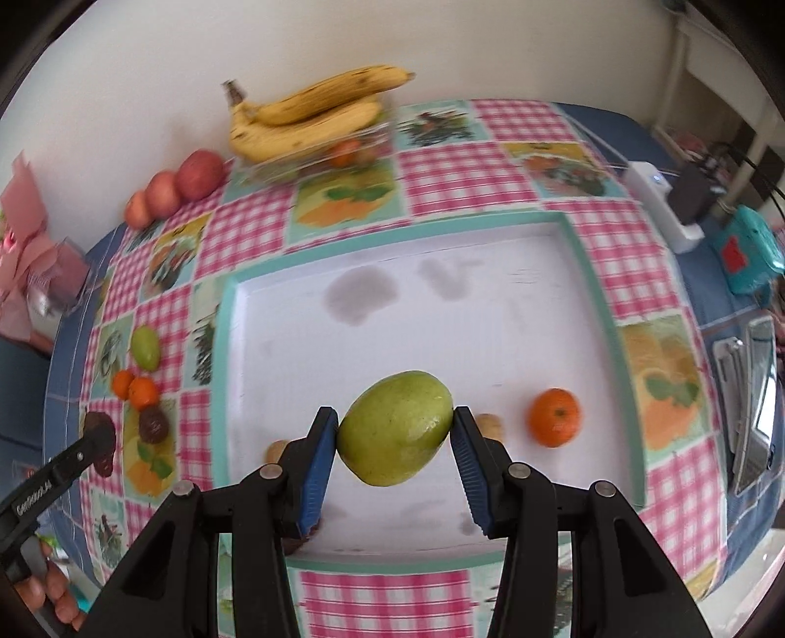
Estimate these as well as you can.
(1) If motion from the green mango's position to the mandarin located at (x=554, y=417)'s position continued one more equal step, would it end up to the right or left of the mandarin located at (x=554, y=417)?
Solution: Right.
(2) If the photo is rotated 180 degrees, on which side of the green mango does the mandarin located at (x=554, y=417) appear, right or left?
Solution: Left.
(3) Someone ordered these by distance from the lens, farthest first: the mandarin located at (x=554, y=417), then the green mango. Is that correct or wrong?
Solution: Correct.
